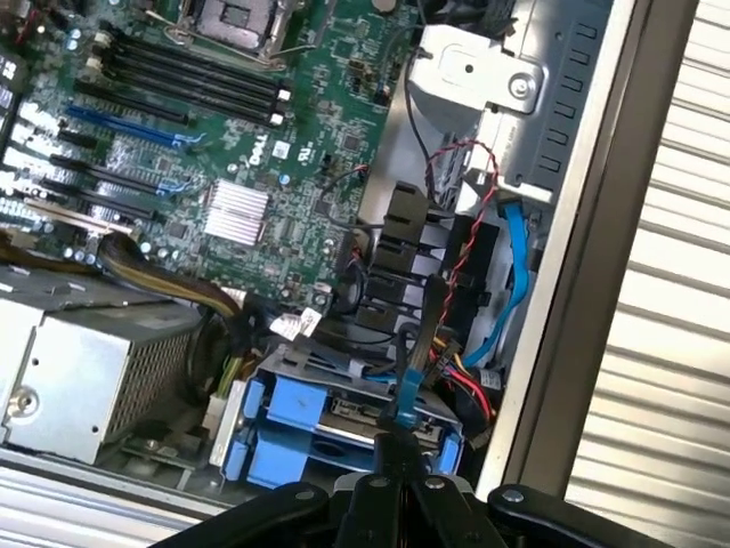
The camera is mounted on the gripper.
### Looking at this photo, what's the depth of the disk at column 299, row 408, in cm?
About 23.0 cm.

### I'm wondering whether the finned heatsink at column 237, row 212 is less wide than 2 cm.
Nope.

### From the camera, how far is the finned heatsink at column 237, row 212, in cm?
About 36.0 cm.

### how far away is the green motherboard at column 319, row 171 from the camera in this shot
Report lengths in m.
About 0.368 m.

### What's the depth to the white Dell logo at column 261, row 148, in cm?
About 37.0 cm.

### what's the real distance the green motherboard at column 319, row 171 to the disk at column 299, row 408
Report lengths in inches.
About 8.2 in.

